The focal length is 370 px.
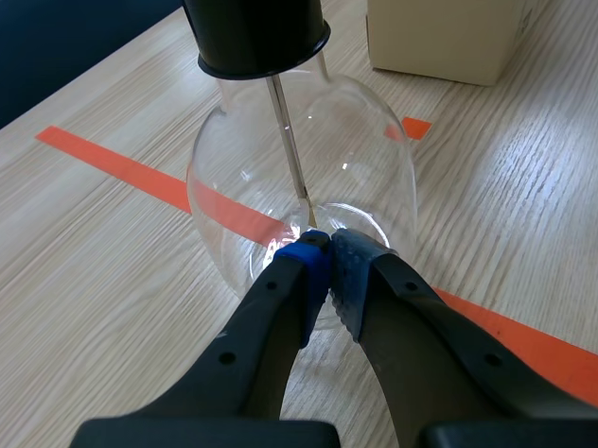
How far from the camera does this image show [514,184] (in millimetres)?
198

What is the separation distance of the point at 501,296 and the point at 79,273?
0.765 feet

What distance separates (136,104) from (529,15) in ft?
1.069

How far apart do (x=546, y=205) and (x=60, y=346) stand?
0.265 meters

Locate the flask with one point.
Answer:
[298,157]

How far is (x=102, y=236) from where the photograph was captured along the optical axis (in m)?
0.243

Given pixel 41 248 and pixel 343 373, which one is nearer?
pixel 343 373

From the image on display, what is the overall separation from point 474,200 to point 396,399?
0.127 metres

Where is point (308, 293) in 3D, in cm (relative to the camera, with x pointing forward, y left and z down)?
(12.6, -0.3, 2.4)

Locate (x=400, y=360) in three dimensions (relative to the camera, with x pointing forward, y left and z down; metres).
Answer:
(0.104, -0.029, 0.039)

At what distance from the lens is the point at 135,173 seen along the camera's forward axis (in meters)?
0.279

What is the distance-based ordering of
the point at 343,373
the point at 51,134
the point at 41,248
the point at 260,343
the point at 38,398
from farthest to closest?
the point at 51,134
the point at 41,248
the point at 38,398
the point at 343,373
the point at 260,343

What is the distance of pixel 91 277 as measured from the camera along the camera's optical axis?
0.731 feet

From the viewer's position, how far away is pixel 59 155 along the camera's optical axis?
0.321 metres

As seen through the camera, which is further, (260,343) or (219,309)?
(219,309)

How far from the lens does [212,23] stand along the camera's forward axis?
92 millimetres

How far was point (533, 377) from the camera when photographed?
0.237 feet

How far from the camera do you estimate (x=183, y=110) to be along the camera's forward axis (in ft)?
1.058
